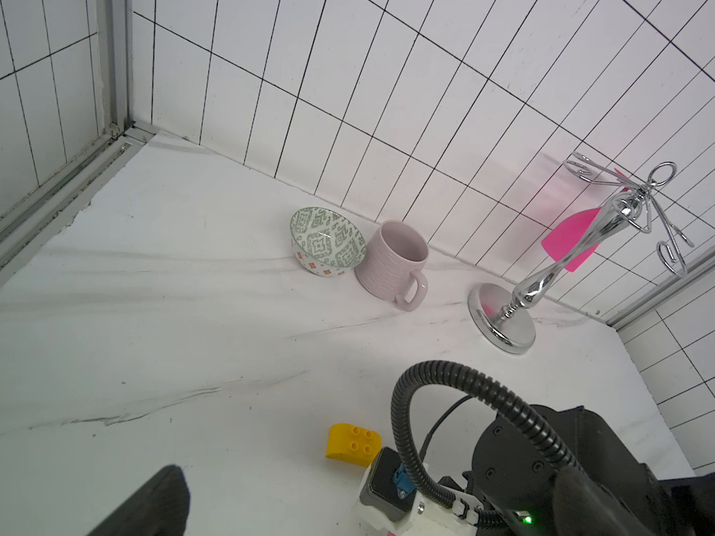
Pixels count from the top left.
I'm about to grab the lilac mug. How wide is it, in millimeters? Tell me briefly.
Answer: roughly 97 mm
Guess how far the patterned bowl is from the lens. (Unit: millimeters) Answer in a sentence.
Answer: Its depth is about 535 mm.
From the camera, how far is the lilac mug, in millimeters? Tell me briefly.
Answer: Maybe 506 mm.
